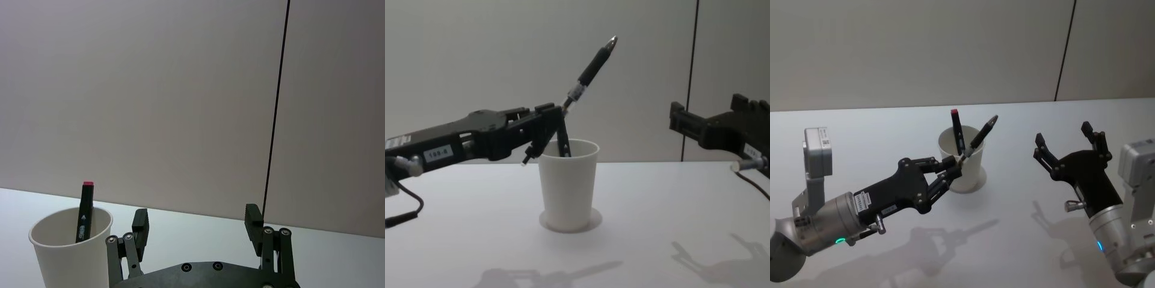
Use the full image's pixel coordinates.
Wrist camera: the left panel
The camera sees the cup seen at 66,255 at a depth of 24.8 cm.
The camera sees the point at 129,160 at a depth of 52.5 cm.
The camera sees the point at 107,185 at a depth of 55.0 cm.
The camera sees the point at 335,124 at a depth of 43.2 cm.
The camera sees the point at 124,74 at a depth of 48.2 cm.
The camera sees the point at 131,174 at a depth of 53.3 cm.
